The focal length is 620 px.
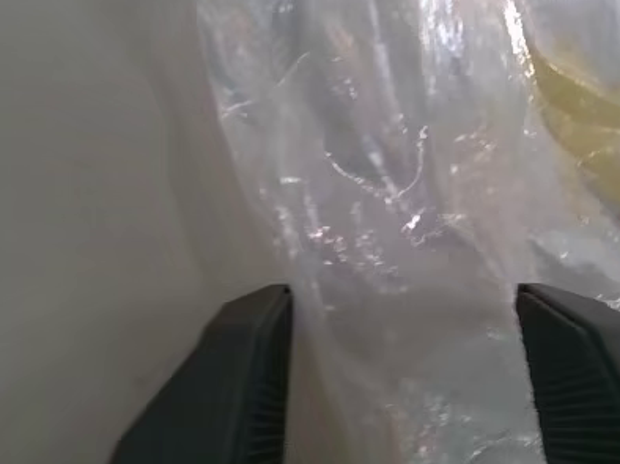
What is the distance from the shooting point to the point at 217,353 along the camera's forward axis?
7.5 centimetres

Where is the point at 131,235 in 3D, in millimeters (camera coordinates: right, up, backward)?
(-31, -1, -110)

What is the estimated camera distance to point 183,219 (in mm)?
112

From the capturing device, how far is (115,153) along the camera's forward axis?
11.4 cm

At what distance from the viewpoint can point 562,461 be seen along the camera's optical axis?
80mm

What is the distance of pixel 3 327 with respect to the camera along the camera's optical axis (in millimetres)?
96

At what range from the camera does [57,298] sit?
0.101m

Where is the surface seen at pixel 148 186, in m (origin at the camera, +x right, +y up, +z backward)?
(-0.029, 0.008, -0.114)

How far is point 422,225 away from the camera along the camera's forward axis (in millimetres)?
120

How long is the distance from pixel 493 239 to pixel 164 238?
65mm

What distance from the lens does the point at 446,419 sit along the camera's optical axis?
10.4 cm

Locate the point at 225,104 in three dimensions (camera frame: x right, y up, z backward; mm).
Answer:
(-15, 23, -117)

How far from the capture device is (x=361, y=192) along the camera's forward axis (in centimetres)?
11.7
